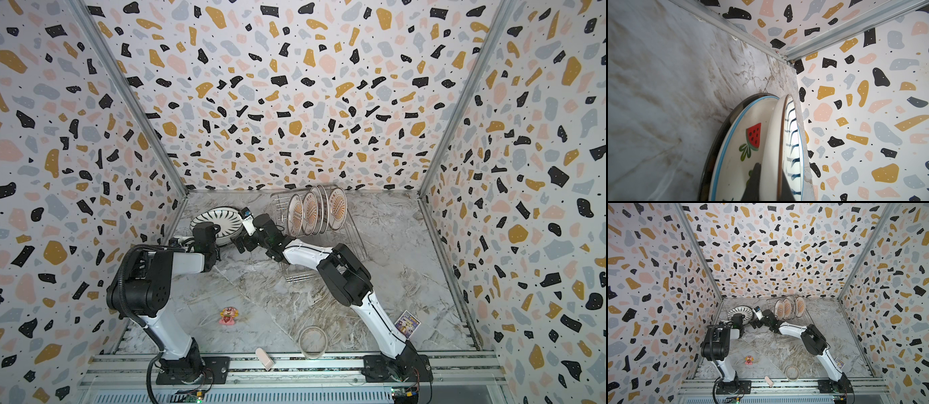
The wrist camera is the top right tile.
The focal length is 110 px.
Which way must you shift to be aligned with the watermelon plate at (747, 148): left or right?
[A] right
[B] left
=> [B]
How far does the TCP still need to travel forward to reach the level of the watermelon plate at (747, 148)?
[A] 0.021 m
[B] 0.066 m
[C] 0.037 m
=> [C]
